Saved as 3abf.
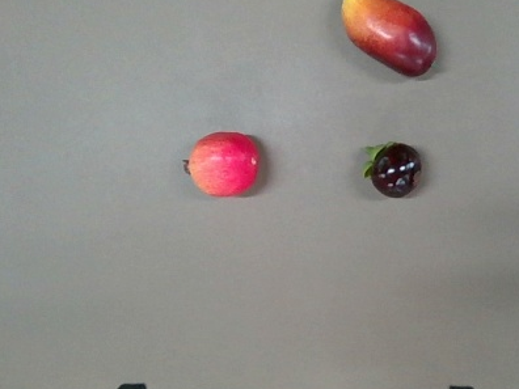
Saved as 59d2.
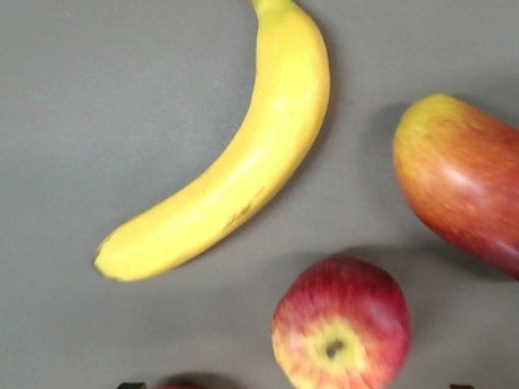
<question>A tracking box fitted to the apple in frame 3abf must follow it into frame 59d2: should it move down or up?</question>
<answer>down</answer>
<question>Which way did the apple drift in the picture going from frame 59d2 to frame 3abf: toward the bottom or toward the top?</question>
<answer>toward the top</answer>
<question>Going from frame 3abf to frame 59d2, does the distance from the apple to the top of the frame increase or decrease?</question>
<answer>increase</answer>
